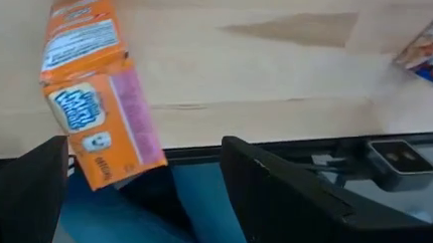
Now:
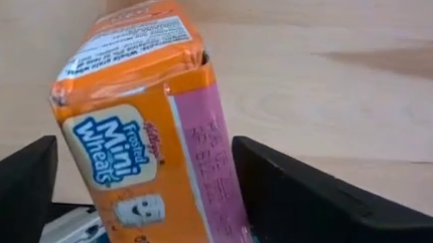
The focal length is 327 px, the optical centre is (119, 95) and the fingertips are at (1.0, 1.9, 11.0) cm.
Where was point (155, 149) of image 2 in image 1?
[103, 106]
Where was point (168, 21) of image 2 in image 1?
[105, 25]
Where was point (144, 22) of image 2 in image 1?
[89, 24]
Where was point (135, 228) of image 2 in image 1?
[95, 153]
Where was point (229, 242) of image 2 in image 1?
[150, 156]
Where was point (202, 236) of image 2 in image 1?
[134, 154]
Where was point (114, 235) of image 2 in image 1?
[82, 159]
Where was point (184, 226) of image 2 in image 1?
[123, 149]
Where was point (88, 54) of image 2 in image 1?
[56, 52]
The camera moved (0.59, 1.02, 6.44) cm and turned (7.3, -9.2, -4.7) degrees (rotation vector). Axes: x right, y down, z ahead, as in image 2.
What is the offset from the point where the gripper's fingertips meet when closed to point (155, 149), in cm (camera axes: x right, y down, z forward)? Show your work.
In image 1: (103, 106)
Lens distortion: small
Without the rotation = (103, 106) rotated by (-7.3, 9.2, 4.7) degrees = (153, 149)
Disparity in x = 153 - 155 = -2 px, too small to triangulate
Depth ≈ 8.3 cm
Right of the camera = (x - centre x) * depth / focal length = (155 - 119) * 8.3 / 327 = 0.9 cm
Down from the camera = (y - centre y) * depth / focal length = (149 - 95) * 8.3 / 327 = 1.4 cm
Offset = (right, down, depth) - fingertips = (0.9, 1.4, 8.3) - (1.0, 1.9, 11.0) = (-0.1, -0.5, -2.7) cm
If I closed now, would that point be between the fingertips? maybe
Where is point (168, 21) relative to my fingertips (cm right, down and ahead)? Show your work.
In image 1: (105, 25)
Lens distortion: small
Without the rotation = (105, 25) rotated by (-7.3, 9.2, 4.7) degrees = (162, 69)
Disparity in y = 69 - 21 = 48 px
Pixels from centre = 69 - 95 = -26 px
Depth = (focal length * move down - pixels from centre * move ahead) / disparity = (327 * 1.02 - (-26) * 6.44) / 48 = (333.54 - (-167.44)) / 48 = 500.98 / 48 = 10.4 cm
Right of the camera = (x - centre x) * depth / focal length = (168 - 119) * 10.4 / 327 = 1.6 cm
Down from the camera = (y - centre y) * depth / focal length = (21 - 95) * 10.4 / 327 = -2.4 cm
Offset = (right, down, depth) - fingertips = (1.6, -2.4, 10.4) - (1.0, 1.9, 11.0) = (0.6, -4.3, -0.6) cm
If I closed now, would that point be between the fingertips? no
